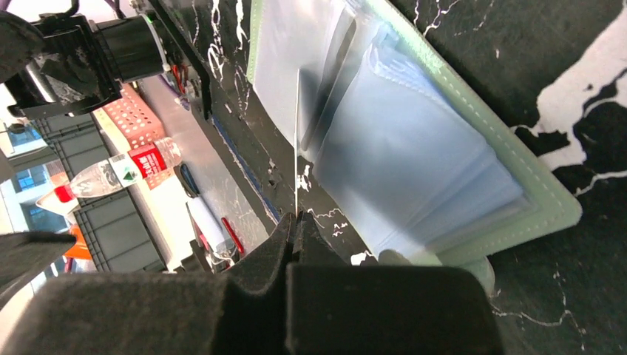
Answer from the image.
1. Of the two, the point at [375, 160] and the point at [500, 131], which is closest to the camera? Use a full sentence.
From the camera's viewpoint, the closer of the point at [375, 160] and the point at [500, 131] is the point at [500, 131].
2. Tell me how far into the scene the point at [211, 299] sits, measured from the camera. Use a full sentence.
The range from the camera to the point at [211, 299] is 34 mm.
3. I'm trying to tell which is farther from the camera, the point at [603, 237] or the point at [468, 242]. Use a full sentence.
From the camera's viewpoint, the farther of the point at [603, 237] and the point at [468, 242] is the point at [468, 242].
4. How far into the scene is the point at [486, 205], counting from the camera? Use a full sentence.
Looking through the camera, the point at [486, 205] is about 102 mm away.
5. What is the distance between the camera and the point at [407, 84]? Answer in a sentence.
The distance from the camera to the point at [407, 84] comes out to 102 mm.
6. Estimate how far the point at [486, 205] lies from the point at [211, 299] in the physical scene. Use a full sentence.
The estimated distance from the point at [486, 205] to the point at [211, 299] is 95 mm.
